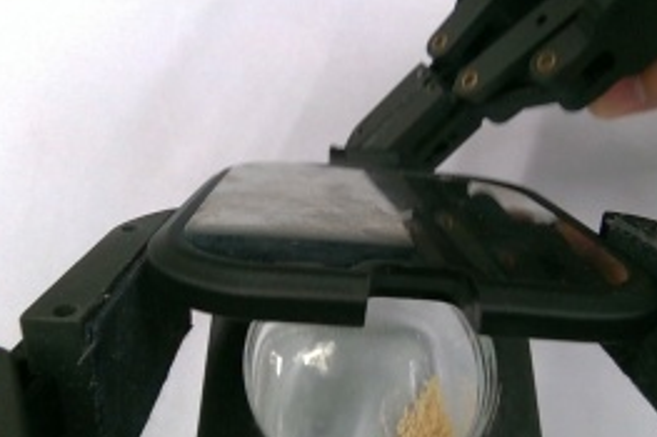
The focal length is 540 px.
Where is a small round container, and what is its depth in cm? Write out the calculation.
Location: (373, 395)
Opposite edges: (262, 430), (494, 381)
Apparent size = √((494 - 262)² + (430 - 381)²) = 237 px
Real size ≈ 4.3 cm
Distance from the camera = focal length · real size / apparent size = 540 · 4.3 / 237 = 9.8 cm
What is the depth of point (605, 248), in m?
0.09
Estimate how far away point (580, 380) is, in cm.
20.4
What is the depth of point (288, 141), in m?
0.25
